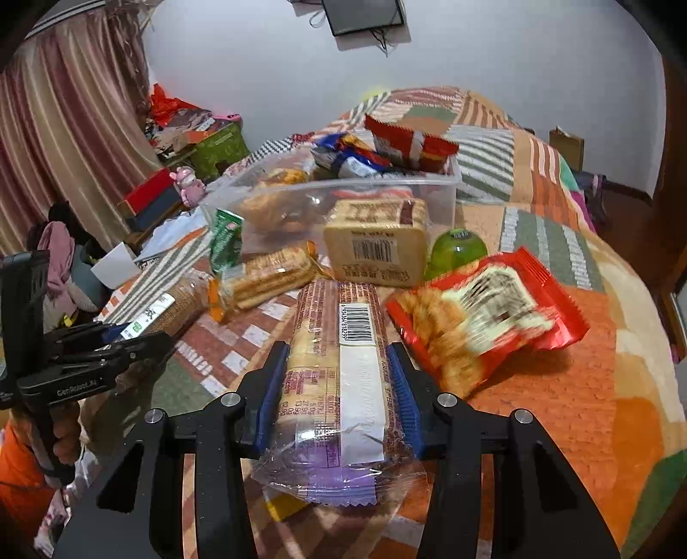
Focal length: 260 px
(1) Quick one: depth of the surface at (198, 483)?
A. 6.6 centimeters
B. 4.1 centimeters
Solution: B.
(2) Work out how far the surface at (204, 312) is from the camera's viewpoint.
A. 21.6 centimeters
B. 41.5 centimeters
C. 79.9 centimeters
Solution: A.
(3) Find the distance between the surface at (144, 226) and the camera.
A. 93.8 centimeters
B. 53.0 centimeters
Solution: A.
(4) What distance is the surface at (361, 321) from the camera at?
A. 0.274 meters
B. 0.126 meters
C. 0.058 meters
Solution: B.
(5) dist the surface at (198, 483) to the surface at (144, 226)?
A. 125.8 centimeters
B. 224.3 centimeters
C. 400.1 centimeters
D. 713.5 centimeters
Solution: A.
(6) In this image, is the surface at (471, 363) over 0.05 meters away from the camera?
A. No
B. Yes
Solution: B.
